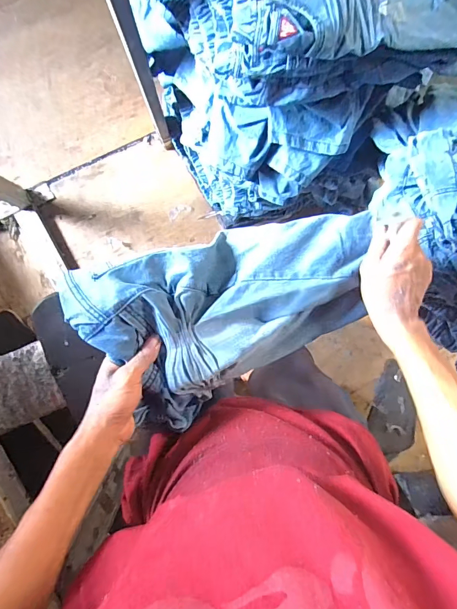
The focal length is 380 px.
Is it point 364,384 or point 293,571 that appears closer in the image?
point 293,571

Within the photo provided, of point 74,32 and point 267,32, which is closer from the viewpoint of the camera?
point 267,32

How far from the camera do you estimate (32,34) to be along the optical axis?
1328mm

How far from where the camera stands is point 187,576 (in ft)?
0.863

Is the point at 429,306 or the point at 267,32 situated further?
the point at 429,306

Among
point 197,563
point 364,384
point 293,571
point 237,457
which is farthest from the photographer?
point 364,384

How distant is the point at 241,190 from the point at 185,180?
0.935ft

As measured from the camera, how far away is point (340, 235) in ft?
1.632

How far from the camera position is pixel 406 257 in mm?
451

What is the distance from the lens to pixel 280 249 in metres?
0.487

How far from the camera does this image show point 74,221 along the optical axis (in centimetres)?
133.7

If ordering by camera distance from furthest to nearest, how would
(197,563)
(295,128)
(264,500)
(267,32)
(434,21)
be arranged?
(295,128)
(434,21)
(267,32)
(264,500)
(197,563)

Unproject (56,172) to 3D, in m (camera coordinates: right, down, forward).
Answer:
(-0.610, -0.469, 1.336)

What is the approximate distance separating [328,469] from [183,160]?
1.217m

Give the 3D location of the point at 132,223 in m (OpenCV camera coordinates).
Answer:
(-0.351, -0.297, 1.371)

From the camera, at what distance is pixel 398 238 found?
1.502 ft

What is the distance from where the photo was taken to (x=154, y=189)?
1.384 metres

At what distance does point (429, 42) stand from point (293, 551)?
77.7cm

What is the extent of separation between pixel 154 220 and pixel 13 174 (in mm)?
500

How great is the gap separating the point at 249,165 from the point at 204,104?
0.571 feet

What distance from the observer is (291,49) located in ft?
1.869

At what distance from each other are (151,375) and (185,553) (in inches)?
7.78

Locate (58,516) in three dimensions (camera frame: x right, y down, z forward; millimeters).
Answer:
(-166, 207, 366)
